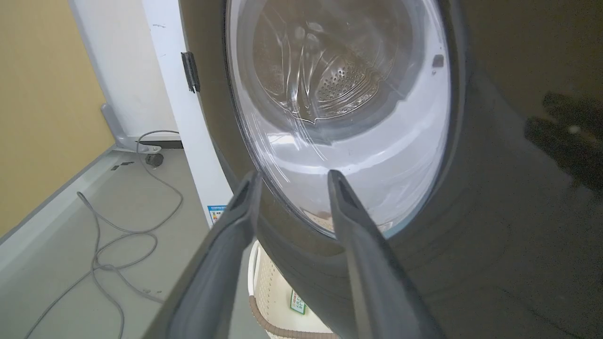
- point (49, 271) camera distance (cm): 58
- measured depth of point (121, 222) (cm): 73
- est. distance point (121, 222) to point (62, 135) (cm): 37
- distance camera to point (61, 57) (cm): 72
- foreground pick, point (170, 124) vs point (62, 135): point (62, 135)
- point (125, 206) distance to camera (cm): 78
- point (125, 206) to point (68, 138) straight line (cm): 31
